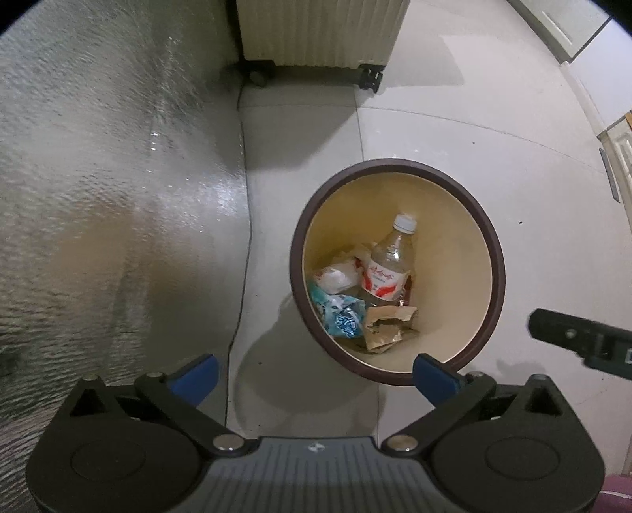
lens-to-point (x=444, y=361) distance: 30.2 centimetres
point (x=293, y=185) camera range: 56.9 centimetres
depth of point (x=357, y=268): 46.8 centimetres
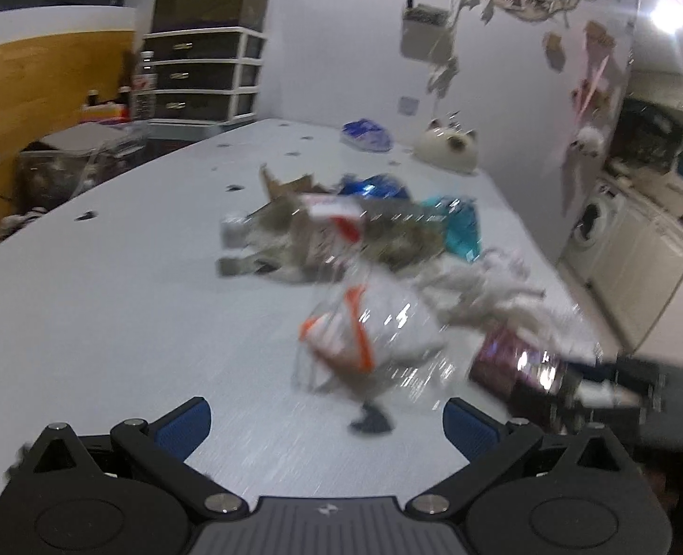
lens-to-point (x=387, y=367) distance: 22.6 centimetres
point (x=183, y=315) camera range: 25.0 centimetres
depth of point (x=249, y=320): 26.1 centimetres
